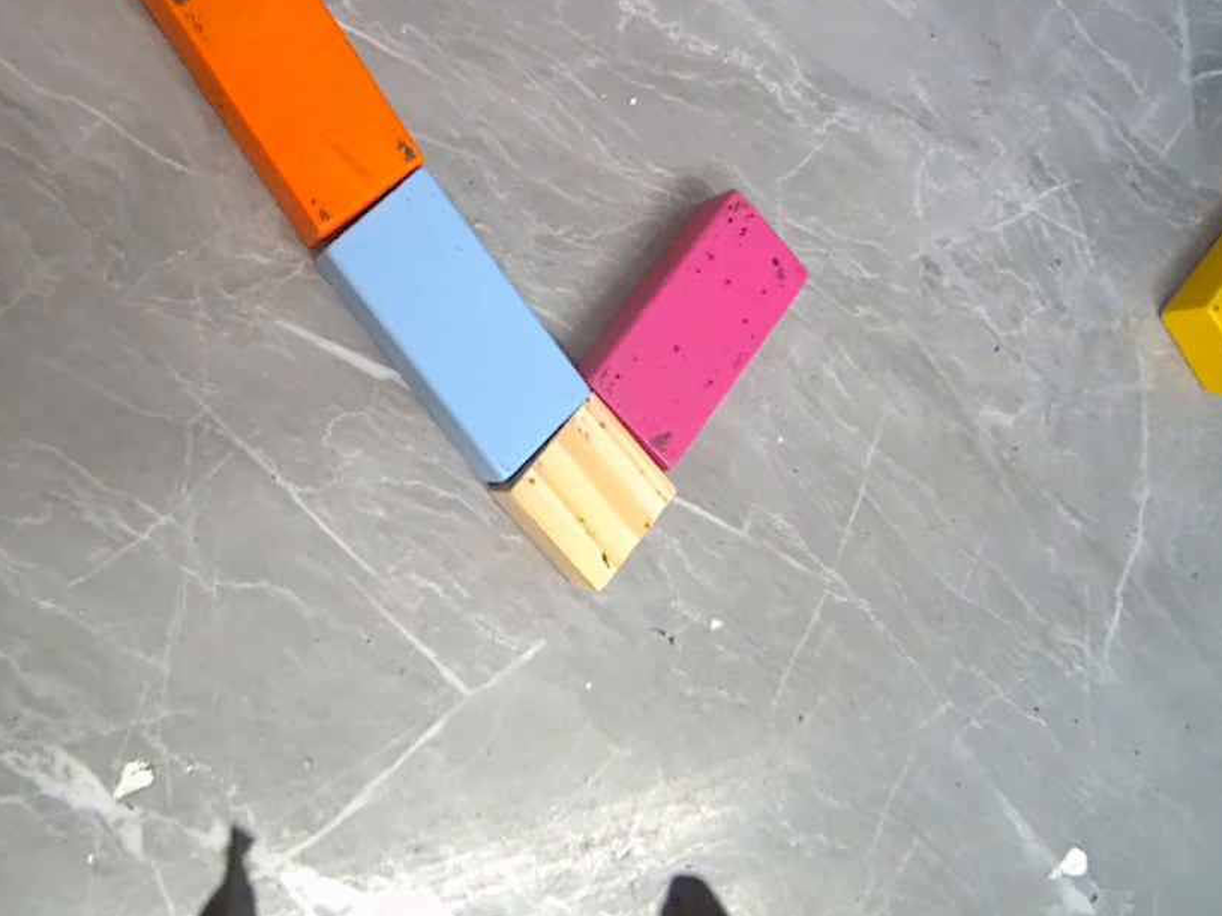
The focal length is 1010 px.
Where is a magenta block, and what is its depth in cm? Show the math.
Position in the image: (696, 327)
Edges: (623, 424), (766, 224)
Size in pixels = √((766 − 623)² + (424 − 224)²) = 246 px
Physical size ≈ 5.9 cm
Depth = focal length × physical size / size in pixels = 1010 × 5.9 / 246 = 24.2 cm
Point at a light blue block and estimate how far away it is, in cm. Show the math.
Position in the image: (453, 323)
Edges: (367, 210), (543, 447)
Size in pixels = √((543 − 367)² + (447 − 210)²) = 295 px
Physical size ≈ 6.1 cm
Depth = focal length × physical size / size in pixels = 1010 × 6.1 / 295 = 20.9 cm
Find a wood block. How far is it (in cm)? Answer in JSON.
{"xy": [587, 495], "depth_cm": 22.2}
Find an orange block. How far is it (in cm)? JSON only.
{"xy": [240, 8], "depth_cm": 20.7}
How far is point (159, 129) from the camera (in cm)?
21.4
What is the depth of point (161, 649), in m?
0.204
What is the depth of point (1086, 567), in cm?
28.6
